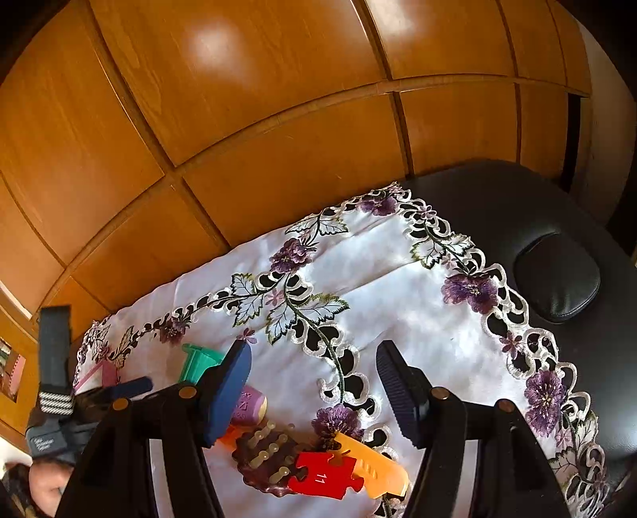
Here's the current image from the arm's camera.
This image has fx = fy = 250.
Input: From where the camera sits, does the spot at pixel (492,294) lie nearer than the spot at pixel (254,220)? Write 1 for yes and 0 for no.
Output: 1
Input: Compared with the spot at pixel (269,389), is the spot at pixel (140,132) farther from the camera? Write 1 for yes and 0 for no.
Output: 1
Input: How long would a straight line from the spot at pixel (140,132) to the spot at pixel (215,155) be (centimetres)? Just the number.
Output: 14.0
